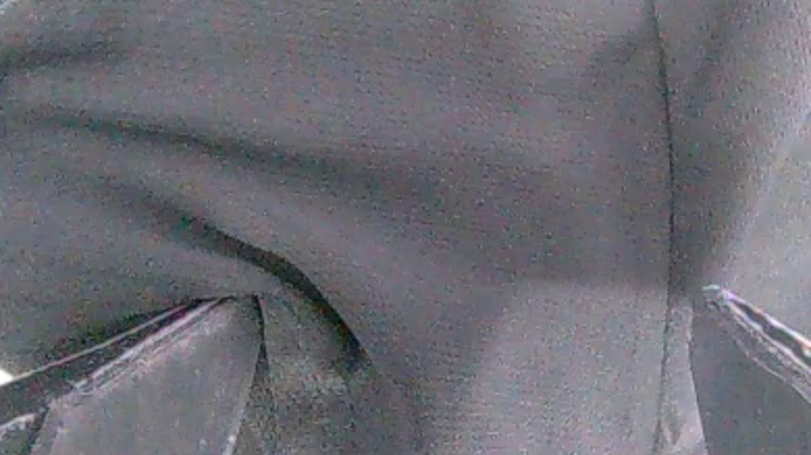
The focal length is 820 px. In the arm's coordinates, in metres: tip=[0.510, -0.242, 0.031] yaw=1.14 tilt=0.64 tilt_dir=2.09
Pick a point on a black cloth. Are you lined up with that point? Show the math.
Black cloth: at (468, 28)
Where the gripper would land if it went straight down: (467, 301)
Error right in the picture ~ 0.001 m
Error up in the picture ~ 0.050 m
Picture right, in the arm's axes = (cos(yaw), sin(yaw)) = (cos(1.14), sin(1.14)) = (0.418, 0.909)
Picture up, in the arm's axes = (-sin(yaw), cos(yaw)) = (-0.909, 0.418)
Move = error right * picture right + error up * picture up = 0.001 * (0.418, 0.909) + 0.050 * (-0.909, 0.418) = (-0.045, 0.022) m
Goal = tip + move = (0.510, -0.242) + (-0.045, 0.022) = (0.465, -0.220) m
Distance to move = sqrt((-0.045)**2 + 0.022**2) = 0.050 m
Lined up (within 0.02 m)? 0.050 >= 0.02, so no
